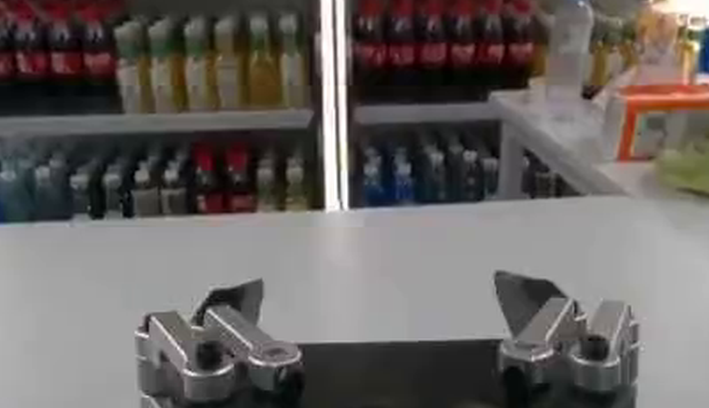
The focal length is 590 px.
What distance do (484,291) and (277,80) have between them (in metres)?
0.96

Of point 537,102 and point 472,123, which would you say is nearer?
point 537,102

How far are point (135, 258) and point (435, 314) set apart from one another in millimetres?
281

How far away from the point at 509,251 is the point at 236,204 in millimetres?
955

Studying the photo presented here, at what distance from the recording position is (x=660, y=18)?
0.98 m

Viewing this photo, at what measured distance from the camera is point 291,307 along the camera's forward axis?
18.50 inches

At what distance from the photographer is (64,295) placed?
0.49 meters

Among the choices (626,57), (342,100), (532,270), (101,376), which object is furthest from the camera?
(626,57)

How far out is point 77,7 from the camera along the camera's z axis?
4.439 feet

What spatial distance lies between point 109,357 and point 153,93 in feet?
3.33

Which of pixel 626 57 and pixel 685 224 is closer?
pixel 685 224

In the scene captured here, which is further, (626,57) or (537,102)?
(626,57)

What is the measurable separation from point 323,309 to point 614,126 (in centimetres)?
55.4

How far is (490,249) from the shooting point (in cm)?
56.1

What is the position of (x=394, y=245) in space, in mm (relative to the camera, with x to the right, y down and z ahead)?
(39, 39, 570)

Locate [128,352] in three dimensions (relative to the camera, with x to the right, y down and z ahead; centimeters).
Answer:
(-15.9, 10.4, 42.3)

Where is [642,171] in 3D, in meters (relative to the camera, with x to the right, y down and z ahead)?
(0.380, -0.043, 0.761)

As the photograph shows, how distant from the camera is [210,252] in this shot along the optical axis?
1.830 ft

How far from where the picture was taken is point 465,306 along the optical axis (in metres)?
0.47

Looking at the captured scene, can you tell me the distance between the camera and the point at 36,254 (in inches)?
21.97

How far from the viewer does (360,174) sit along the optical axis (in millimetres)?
1448

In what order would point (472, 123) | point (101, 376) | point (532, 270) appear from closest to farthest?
point (101, 376) < point (532, 270) < point (472, 123)

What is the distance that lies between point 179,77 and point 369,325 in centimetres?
103.6
